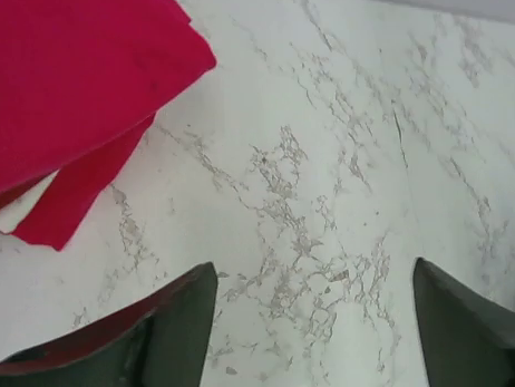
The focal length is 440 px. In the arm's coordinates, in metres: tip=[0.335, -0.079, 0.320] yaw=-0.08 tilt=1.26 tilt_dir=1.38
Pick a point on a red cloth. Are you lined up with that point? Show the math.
Red cloth: at (74, 45)
Where the gripper would land if it went straight down: (213, 346)
Gap right in the image ≈ -0.125 m
Gap up in the image ≈ 0.178 m
Image right, in the arm's axes = (cos(yaw), sin(yaw)) = (cos(-0.08), sin(-0.08)) = (0.997, -0.080)
Image up, in the arm's axes = (-sin(yaw), cos(yaw)) = (0.080, 0.997)
Move = gap right × image right + gap up × image up = -0.125 × (0.997, -0.080) + 0.178 × (0.080, 0.997) = (-0.110, 0.187) m
New position = tip + move = (0.335, -0.079) + (-0.110, 0.187) = (0.225, 0.108) m
Distance to move = √((-0.110)² + 0.187²) = 0.217 m
Lined up (within 0.02 m)? 0.217 ≥ 0.02, so no
